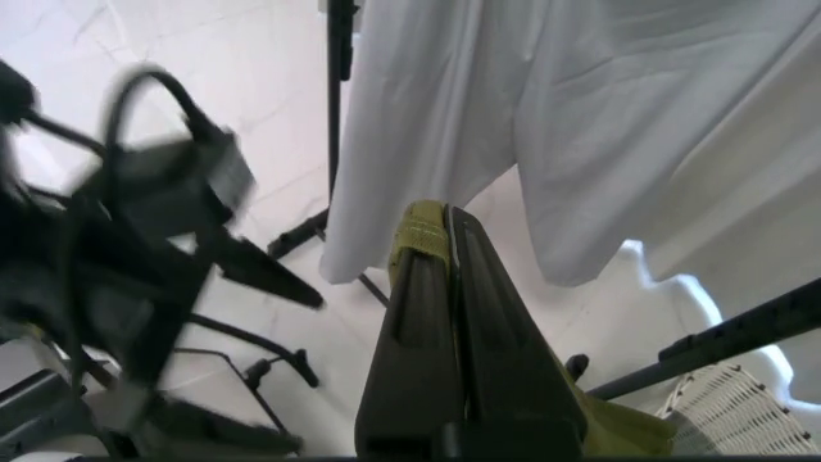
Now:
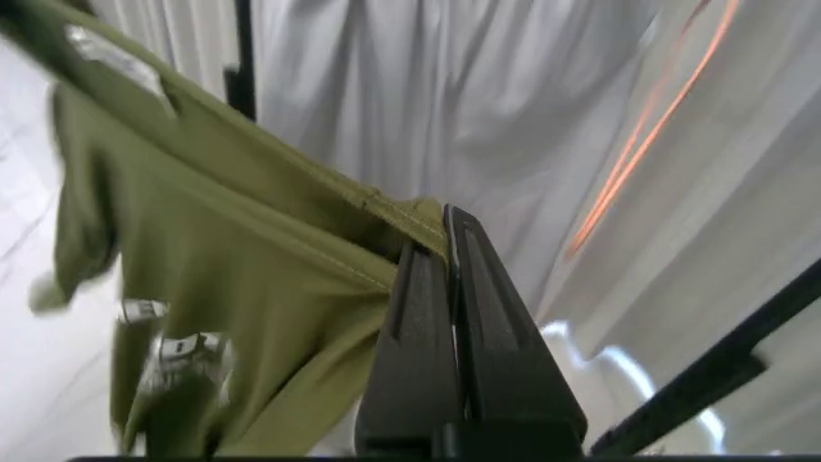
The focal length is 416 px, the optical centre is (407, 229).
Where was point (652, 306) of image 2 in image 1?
[750, 233]
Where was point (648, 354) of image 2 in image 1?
[729, 284]
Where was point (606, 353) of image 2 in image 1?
[678, 278]
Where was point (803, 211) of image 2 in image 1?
out of view
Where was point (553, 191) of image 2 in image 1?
[694, 66]
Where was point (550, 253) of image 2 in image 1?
[668, 142]
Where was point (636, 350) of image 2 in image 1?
[716, 279]
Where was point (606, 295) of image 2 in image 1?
[698, 215]
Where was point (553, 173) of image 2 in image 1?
[701, 41]
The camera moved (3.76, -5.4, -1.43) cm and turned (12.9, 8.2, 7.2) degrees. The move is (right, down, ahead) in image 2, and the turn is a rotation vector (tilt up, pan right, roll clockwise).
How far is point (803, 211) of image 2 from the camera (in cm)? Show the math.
Same point in image 1: out of view, so can't triangulate
Estimated depth ≈ 78.7 cm
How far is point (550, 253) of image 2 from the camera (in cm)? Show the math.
Same point in image 1: (668, 142)
Lens distortion: small
Corrected for the turn = (668, 142) rotated by (-12.9, -8.2, -7.2) degrees = (580, 214)
Shift in y = 214 - 253 = -39 px
Pixels from centre = 214 - 229 = -15 px
Depth = (focal length × move down - pixels from centre × move ahead) / shift = (416 × (-5.4) - (-15) × (-1.43)) / (-39) = (-2246.4 - 21.45) / (-39) = -2267.85 / (-39) = 58.1 cm
